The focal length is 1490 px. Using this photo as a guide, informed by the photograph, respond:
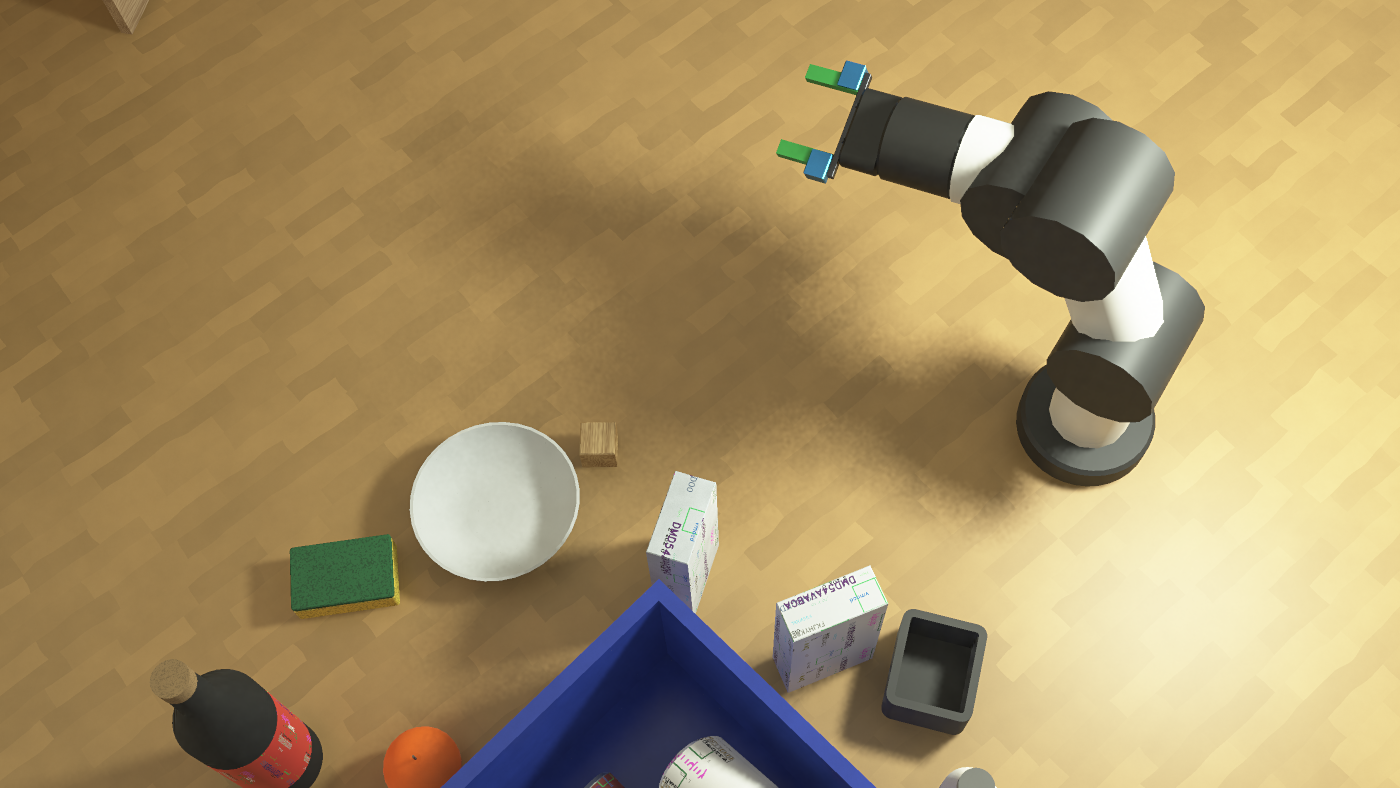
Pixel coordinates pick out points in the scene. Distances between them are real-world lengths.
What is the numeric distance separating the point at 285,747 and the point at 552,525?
333mm

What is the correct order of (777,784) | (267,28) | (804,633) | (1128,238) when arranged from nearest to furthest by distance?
(1128,238) < (804,633) < (777,784) < (267,28)

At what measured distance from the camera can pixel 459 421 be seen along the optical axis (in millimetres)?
1532

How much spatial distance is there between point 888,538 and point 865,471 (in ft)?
0.243

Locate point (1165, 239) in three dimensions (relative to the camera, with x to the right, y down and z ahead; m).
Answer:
(0.501, -0.166, 1.602)

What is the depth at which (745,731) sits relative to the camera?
54.52 inches

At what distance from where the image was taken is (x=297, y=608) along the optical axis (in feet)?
4.651

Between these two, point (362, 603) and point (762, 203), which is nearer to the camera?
point (362, 603)

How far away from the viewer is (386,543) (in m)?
1.443

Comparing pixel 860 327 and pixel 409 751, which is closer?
pixel 409 751

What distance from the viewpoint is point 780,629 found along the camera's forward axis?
129.3cm

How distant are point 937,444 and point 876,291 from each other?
0.185m

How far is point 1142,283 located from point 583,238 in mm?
630

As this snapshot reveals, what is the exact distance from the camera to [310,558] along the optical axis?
4.721ft

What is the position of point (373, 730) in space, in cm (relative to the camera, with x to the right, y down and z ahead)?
(-30.7, 31.6, 139.7)

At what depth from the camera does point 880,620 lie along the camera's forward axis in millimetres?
1297

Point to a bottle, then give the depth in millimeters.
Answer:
(238, 727), 1194 millimeters

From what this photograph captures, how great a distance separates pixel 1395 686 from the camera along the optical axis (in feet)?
4.560
